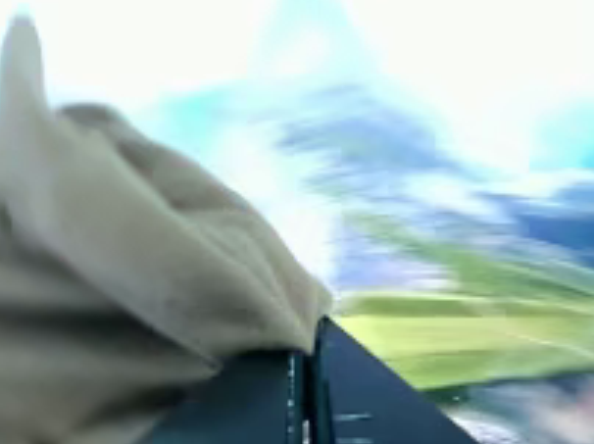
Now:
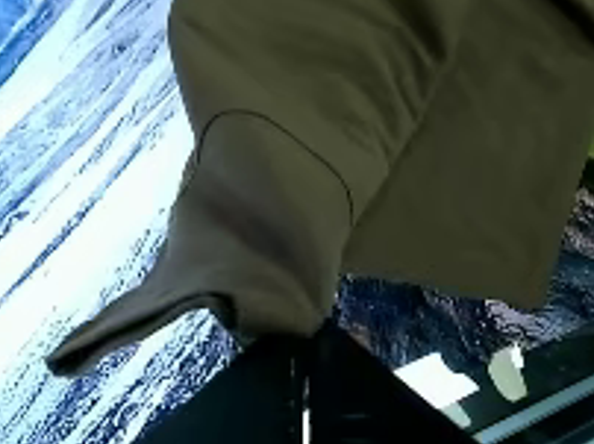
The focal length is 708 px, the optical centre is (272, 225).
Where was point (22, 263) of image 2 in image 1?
out of view
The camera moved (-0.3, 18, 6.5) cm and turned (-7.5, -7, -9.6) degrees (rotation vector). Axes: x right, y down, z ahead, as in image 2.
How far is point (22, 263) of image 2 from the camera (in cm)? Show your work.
Same point in image 1: out of view, so can't triangulate
Estimated depth ≈ 38.8 cm
